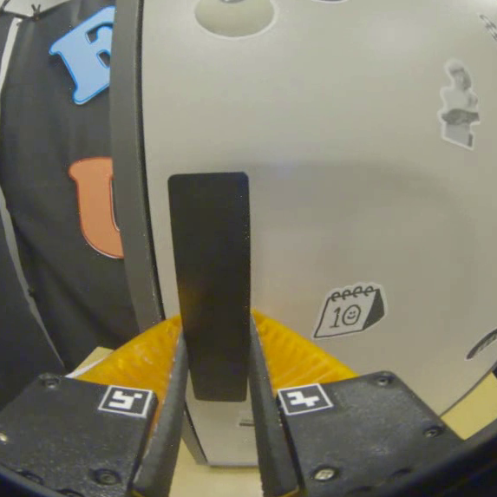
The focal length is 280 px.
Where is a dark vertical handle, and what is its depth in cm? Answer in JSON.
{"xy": [210, 195], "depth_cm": 10.7}
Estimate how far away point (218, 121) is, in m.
0.138
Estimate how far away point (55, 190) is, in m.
0.710
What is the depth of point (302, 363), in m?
0.083
